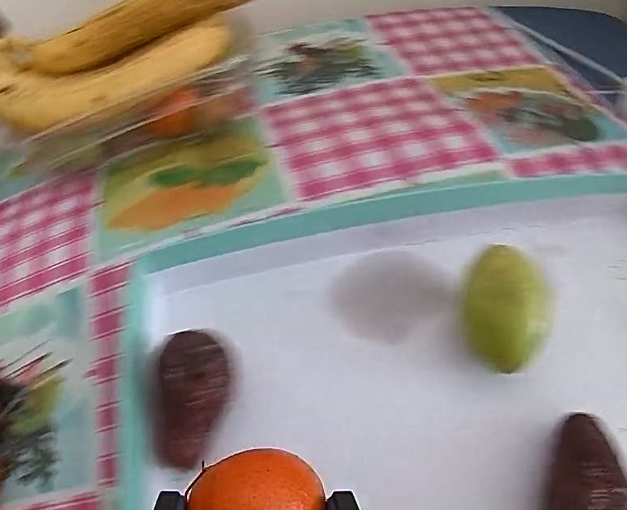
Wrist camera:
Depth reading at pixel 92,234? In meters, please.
Somewhere near 0.277m.
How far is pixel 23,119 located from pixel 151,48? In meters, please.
0.095m or so.
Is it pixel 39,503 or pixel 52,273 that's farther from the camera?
Pixel 52,273 is the more distant one.
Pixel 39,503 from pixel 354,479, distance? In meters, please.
That's roughly 0.143m.
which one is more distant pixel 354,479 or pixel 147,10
pixel 147,10
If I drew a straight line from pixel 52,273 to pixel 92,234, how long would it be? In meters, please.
0.033m or so.
